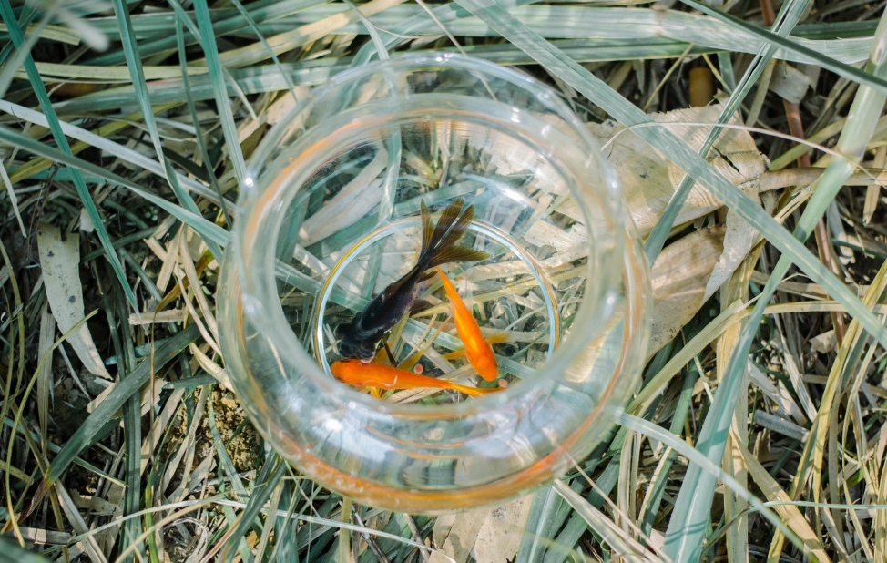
The surface at (12, 465) lies at roughly 31.1 centimeters from the camera.
Measured from the camera, the farther of the bowl rim and the surface at (488, 206) is the surface at (488, 206).
Measured from the camera, the orange goldfish at (392, 377) is 28.4 centimeters away.
The distance between the lens and the surface at (22, 279) is 32.5 centimeters.
The surface at (7, 332) lies at roughly 32.2 centimeters from the camera.
The distance separating the surface at (488, 206) and the orange goldfish at (392, 377) is roughly 7.2 centimeters.
